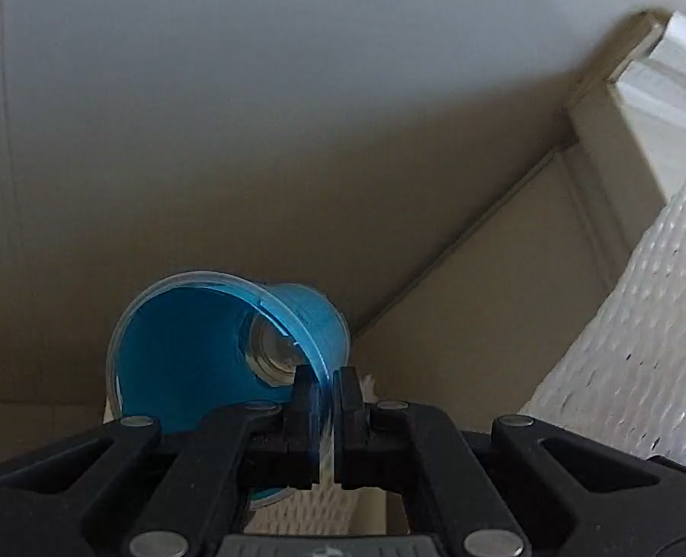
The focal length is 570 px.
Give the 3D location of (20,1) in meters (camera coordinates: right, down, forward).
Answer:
(-0.137, -0.116, 0.186)

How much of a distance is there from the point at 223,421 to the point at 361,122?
0.241 m

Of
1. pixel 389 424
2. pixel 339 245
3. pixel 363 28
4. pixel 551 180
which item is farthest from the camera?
pixel 339 245

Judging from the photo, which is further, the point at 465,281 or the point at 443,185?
the point at 465,281

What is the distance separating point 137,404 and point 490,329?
318 mm

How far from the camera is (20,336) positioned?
487mm

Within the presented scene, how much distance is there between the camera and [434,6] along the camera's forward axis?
237 millimetres

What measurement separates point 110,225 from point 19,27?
0.561 feet

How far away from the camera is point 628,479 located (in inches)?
2.98

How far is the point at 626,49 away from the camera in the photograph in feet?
0.874

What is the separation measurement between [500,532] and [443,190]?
1.121 feet

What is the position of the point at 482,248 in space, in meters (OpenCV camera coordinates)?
(0.110, -0.023, 0.429)

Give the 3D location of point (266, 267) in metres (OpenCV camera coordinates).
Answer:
(-0.061, -0.009, 0.445)

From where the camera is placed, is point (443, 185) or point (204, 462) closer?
point (204, 462)

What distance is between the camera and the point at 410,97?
293mm

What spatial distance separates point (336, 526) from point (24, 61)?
1.142 ft

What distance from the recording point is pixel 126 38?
220 millimetres

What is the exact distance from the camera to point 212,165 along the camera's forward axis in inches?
12.42

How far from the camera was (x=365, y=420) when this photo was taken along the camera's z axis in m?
0.109

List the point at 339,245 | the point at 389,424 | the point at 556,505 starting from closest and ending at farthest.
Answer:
1. the point at 556,505
2. the point at 389,424
3. the point at 339,245

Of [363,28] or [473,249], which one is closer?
[363,28]

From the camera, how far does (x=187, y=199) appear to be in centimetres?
34.2

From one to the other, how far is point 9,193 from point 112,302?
0.172 meters
